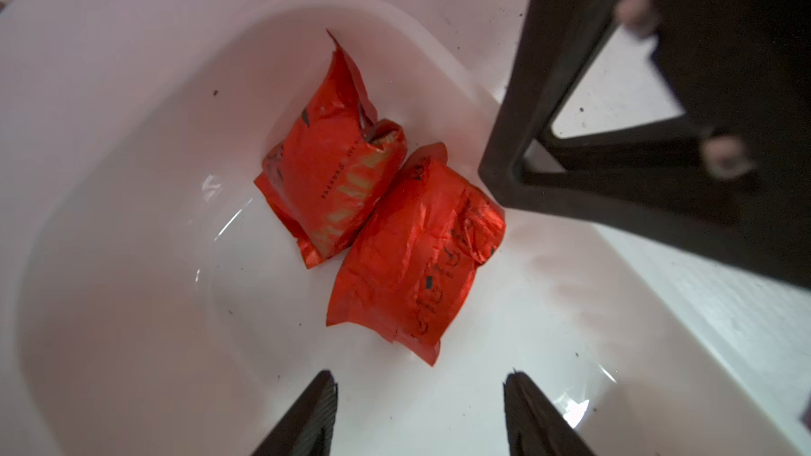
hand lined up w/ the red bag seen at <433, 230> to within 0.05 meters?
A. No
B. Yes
B
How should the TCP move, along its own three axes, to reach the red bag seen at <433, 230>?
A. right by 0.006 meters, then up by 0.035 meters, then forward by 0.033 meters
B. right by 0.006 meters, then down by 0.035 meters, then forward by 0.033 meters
A
